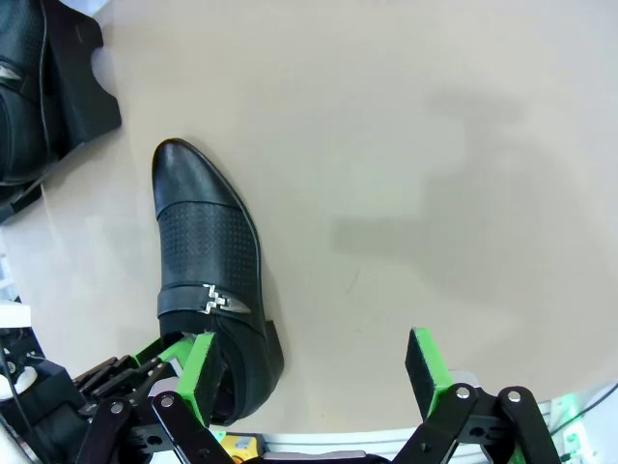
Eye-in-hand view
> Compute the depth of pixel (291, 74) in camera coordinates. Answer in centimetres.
Around 28.8 centimetres.
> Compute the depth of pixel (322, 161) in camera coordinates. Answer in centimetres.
Around 30.0 centimetres.
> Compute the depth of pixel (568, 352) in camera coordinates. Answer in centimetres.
Around 26.7 centimetres.
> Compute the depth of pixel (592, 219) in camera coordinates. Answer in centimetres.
Around 23.6 centimetres.
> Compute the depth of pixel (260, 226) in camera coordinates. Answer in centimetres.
Around 33.3 centimetres.
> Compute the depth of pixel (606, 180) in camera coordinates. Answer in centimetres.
Around 22.3 centimetres.
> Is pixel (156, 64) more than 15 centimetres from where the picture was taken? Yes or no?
Yes
